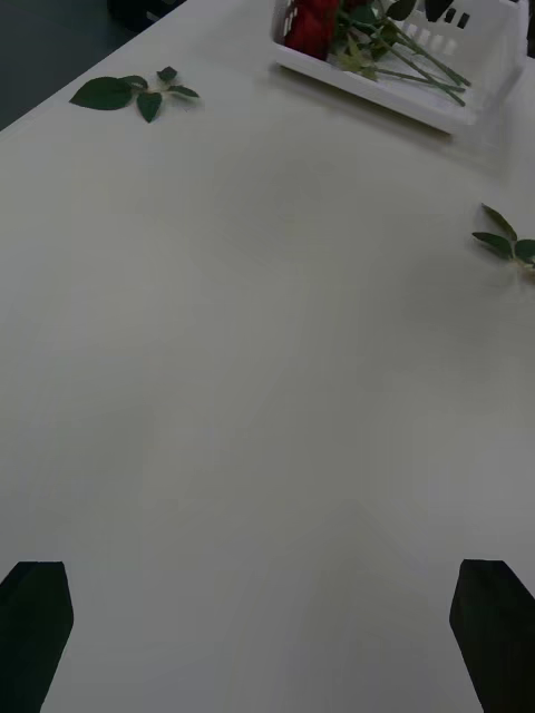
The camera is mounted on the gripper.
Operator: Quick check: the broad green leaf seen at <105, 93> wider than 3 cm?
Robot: Yes
